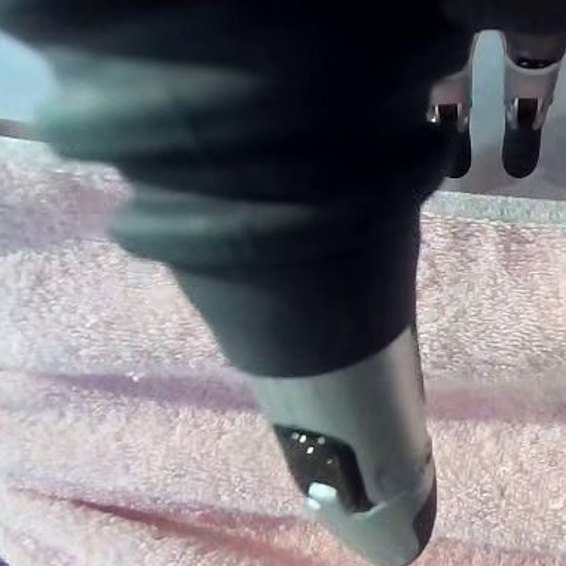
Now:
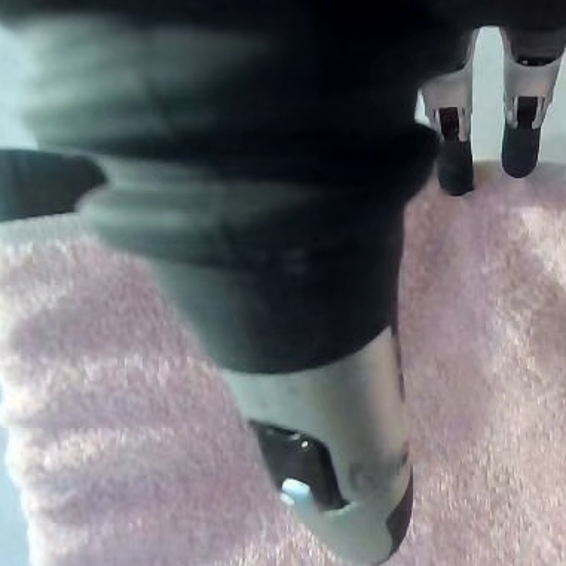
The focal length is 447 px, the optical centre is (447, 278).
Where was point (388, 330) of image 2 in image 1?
on the gripper
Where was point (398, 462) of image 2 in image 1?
on the gripper
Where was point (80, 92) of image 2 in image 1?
on the gripper
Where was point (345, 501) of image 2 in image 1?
on the gripper
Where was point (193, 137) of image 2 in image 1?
on the gripper
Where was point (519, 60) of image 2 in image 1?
on the gripper
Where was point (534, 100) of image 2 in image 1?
on the gripper
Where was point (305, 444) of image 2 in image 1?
on the gripper
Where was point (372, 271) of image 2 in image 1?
on the gripper
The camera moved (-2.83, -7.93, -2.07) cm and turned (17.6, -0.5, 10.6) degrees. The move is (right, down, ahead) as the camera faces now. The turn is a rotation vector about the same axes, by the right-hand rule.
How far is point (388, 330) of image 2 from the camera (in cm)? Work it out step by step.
Same point in image 1: it moves with the camera, so can't triangulate
Depth by eye: about 7.7 cm
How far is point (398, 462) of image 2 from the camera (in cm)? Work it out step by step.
Same point in image 1: it moves with the camera, so can't triangulate
Depth by eye: about 8.4 cm
